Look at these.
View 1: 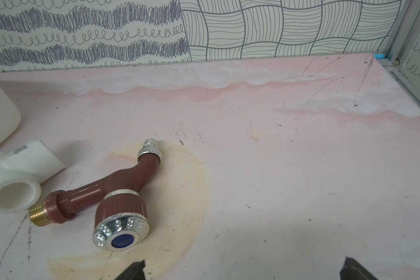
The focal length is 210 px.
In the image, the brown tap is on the left.
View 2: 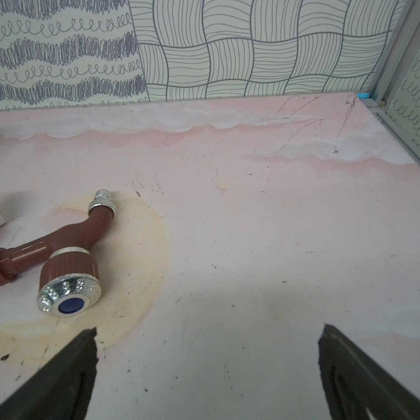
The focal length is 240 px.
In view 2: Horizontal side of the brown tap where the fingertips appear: right
